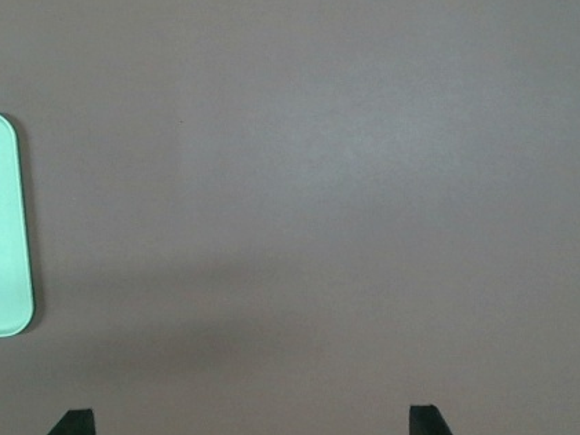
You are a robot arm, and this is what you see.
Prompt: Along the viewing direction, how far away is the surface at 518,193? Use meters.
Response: 0.631

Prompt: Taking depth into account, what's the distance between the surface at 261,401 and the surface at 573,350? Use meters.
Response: 0.384

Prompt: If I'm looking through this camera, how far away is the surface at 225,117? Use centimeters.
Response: 62.2

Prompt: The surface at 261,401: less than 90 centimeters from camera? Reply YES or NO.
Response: YES

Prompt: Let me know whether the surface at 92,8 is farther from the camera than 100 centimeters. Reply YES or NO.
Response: NO

